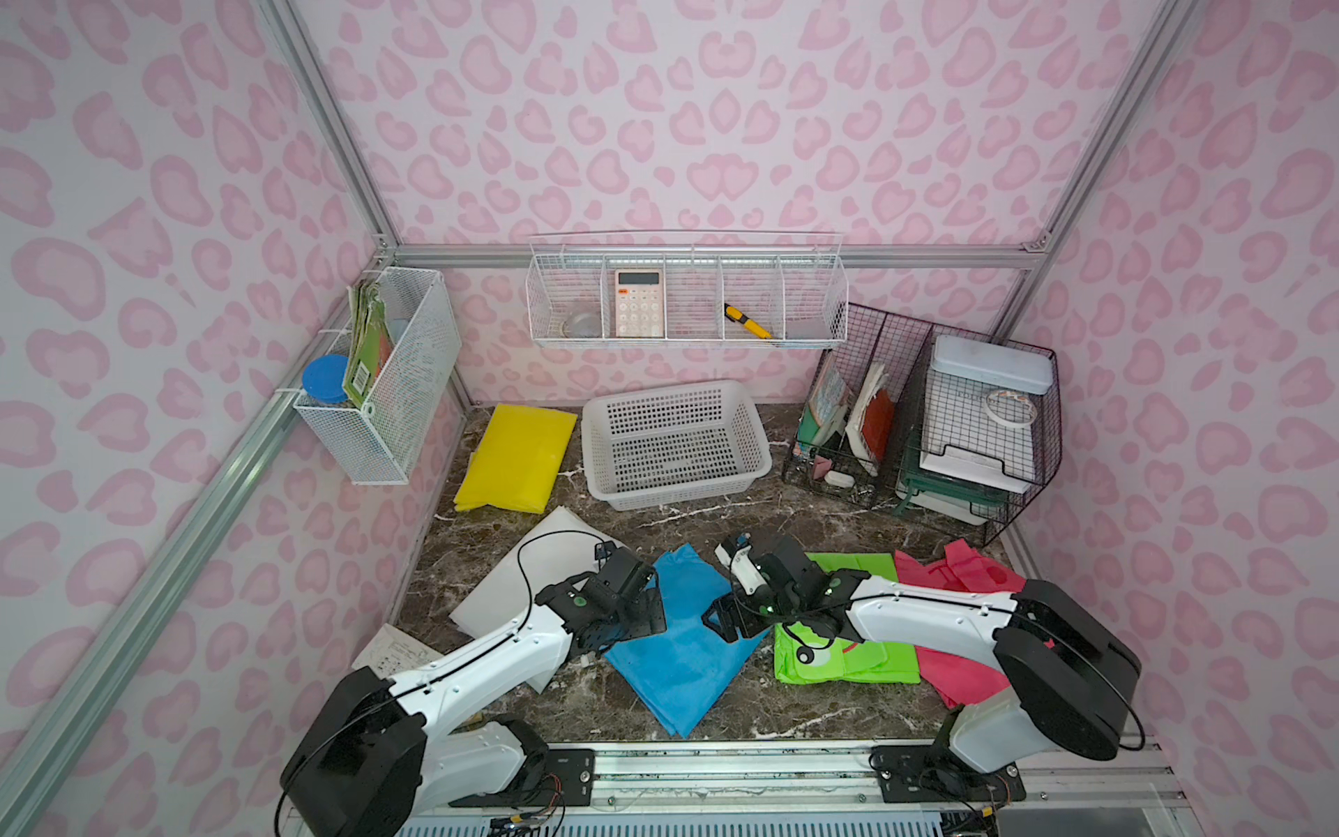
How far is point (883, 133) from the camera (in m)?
0.842
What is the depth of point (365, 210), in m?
0.879
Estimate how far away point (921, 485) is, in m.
0.950
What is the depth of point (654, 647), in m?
0.842
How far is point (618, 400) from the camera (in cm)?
110.7
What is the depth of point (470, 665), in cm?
49.0
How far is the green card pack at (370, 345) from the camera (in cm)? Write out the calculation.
Edge pixels: (365, 409), (374, 281)
Physical size ≈ 17.8 cm
Size in pixels = √((374 - 365)² + (409 - 281)²) = 128 px
Focal length ≈ 520 px
Distance = focal length × physical size / size in pixels = 520 × 17.8 / 128 = 72.3 cm
